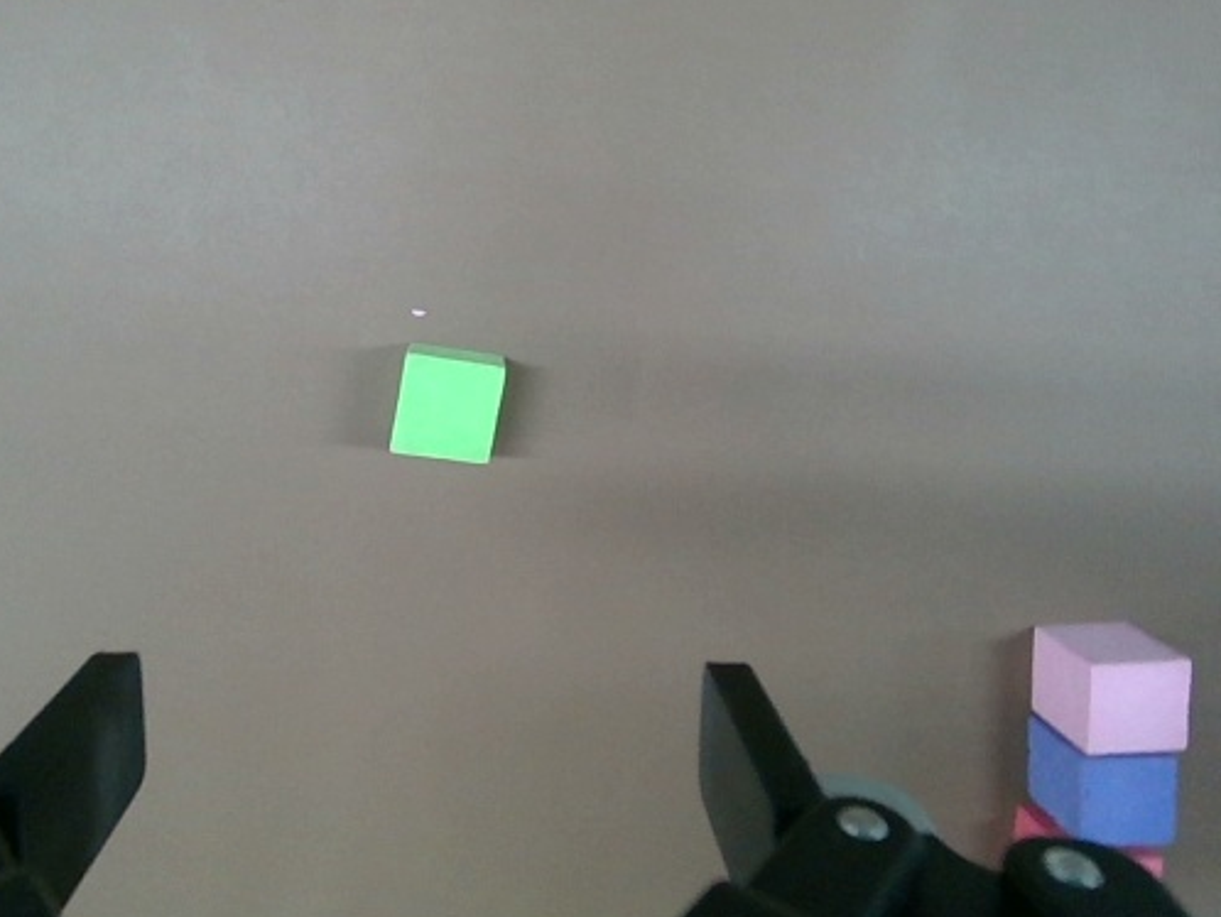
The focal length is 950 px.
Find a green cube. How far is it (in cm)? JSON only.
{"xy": [452, 388], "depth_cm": 56.1}
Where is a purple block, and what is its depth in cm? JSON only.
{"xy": [1109, 685], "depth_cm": 59.0}
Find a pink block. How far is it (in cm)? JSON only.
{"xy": [1028, 817], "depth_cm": 65.1}
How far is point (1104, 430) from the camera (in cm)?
62.8
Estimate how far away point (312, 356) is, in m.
0.62
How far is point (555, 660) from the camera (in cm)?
64.0
